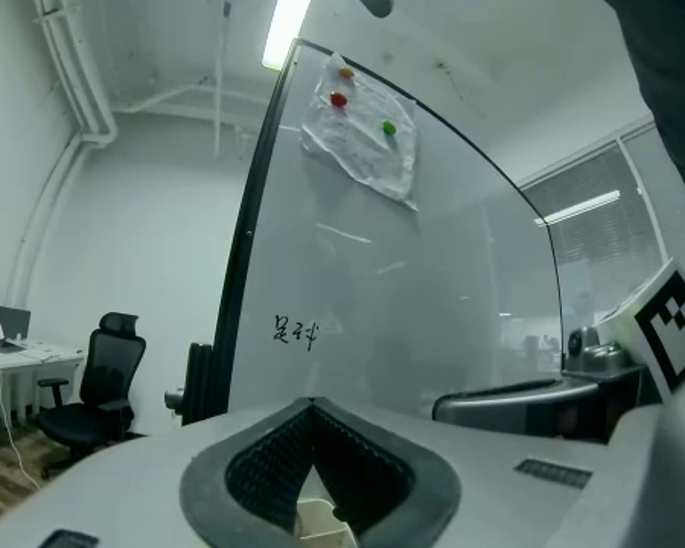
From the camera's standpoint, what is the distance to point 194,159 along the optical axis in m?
1.979

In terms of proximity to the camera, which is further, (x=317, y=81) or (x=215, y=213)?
(x=215, y=213)

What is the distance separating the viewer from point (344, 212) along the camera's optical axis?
28.8 cm

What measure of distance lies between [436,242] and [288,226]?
25.0 cm

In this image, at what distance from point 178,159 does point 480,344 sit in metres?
2.777

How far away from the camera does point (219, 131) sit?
7.026ft

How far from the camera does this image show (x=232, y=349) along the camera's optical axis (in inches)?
7.44

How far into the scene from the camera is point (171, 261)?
1718 millimetres

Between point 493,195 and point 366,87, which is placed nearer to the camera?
point 366,87

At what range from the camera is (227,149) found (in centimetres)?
218.6

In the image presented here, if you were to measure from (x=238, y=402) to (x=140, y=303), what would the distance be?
2.095 m

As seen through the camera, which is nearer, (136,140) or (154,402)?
(154,402)

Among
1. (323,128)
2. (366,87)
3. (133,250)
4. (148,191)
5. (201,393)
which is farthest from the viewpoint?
(148,191)

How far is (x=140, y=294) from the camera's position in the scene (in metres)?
1.528

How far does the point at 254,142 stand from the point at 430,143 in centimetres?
253.6

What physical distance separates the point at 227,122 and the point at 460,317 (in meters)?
2.851

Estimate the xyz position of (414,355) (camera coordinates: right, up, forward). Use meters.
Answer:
(0.101, -0.111, 0.301)

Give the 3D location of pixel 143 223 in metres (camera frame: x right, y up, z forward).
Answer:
(-1.794, 0.497, 1.636)

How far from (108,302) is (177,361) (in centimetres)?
80.2

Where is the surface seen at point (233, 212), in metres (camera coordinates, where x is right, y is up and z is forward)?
(-1.072, 0.630, 2.103)

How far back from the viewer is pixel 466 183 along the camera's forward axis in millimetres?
490

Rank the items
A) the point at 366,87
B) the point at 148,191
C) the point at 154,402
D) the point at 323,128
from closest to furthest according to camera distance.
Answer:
the point at 323,128 → the point at 366,87 → the point at 154,402 → the point at 148,191

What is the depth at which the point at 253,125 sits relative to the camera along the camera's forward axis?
7.212 ft
